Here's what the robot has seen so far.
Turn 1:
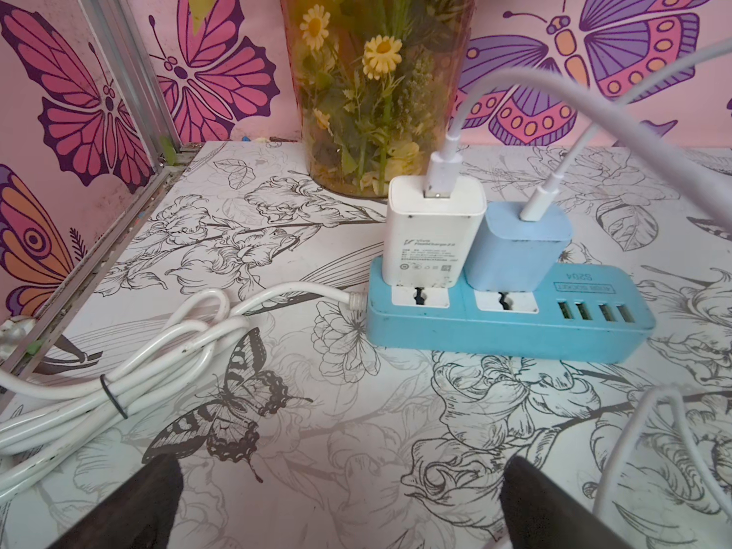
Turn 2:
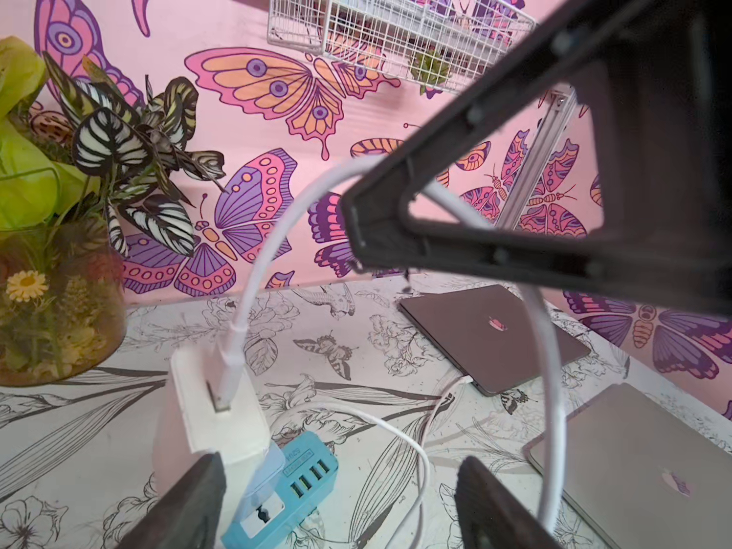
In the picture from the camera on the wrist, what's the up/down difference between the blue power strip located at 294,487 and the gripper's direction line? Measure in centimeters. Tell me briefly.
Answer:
Just 18.5 centimeters down.
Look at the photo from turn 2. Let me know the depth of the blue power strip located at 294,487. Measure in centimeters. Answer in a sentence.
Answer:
Its depth is about 28.5 centimeters.
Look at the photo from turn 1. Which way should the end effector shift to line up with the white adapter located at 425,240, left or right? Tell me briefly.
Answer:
The white adapter located at 425,240? right.
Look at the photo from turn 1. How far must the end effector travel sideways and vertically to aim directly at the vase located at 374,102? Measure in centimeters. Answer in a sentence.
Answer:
You'd go 2.6 centimeters right and 9.3 centimeters up.
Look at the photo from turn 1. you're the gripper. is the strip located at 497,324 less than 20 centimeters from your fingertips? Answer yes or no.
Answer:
yes
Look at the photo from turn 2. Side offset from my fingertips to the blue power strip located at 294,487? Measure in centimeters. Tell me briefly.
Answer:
4.1 centimeters left or so.
